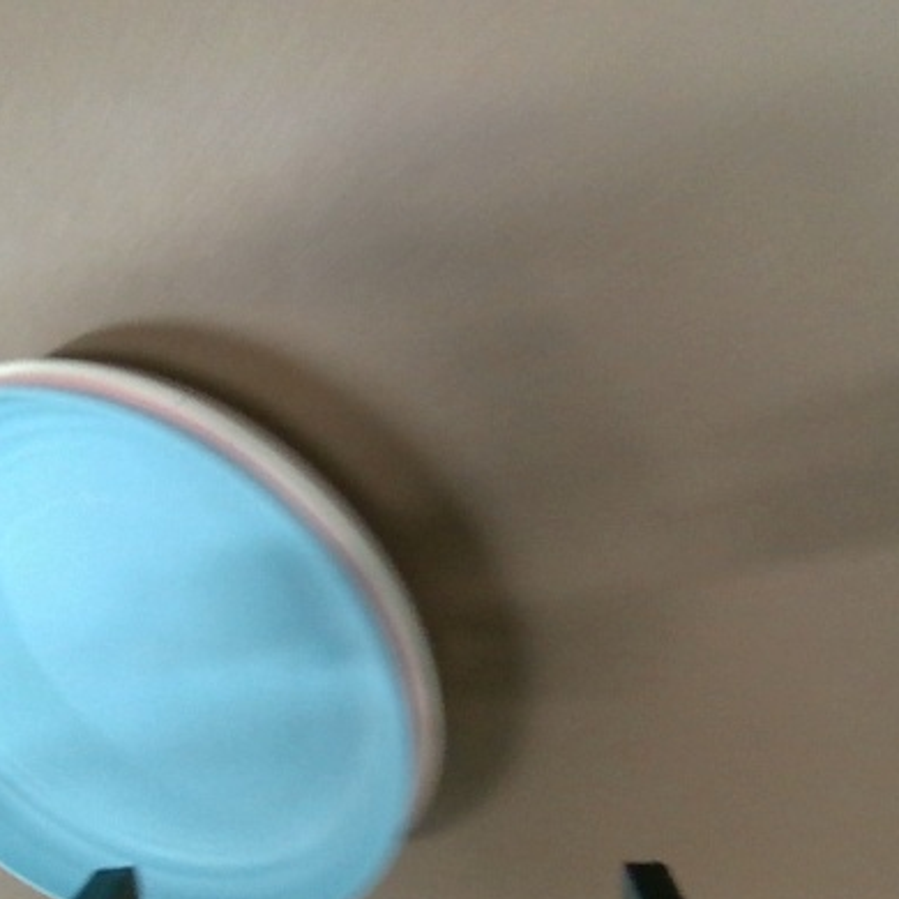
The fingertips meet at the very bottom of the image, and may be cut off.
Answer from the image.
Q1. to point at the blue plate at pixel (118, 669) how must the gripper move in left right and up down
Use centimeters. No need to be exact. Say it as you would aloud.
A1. Nine centimetres to the left and one centimetre up

